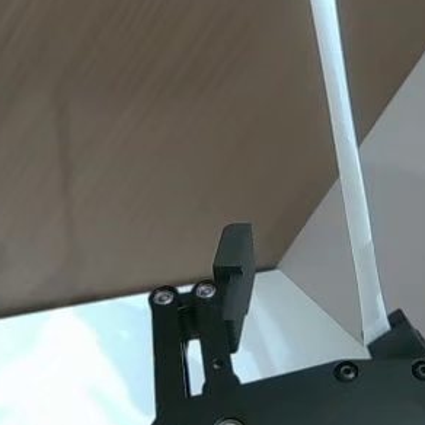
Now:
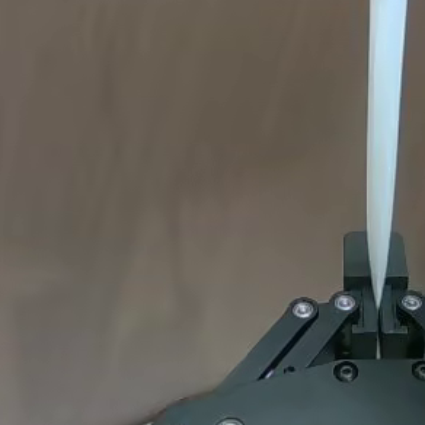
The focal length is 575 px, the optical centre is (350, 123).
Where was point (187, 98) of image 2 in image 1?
out of view
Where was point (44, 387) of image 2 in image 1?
out of view
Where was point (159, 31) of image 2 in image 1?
out of view
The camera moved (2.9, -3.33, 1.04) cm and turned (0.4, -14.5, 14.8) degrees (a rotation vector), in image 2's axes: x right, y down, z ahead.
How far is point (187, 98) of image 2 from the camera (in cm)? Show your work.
Match in image 1: out of view, so can't triangulate
Depth ≈ 34.4 cm
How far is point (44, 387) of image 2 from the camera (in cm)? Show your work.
Match in image 1: out of view, so can't triangulate
Depth ≈ 34.5 cm
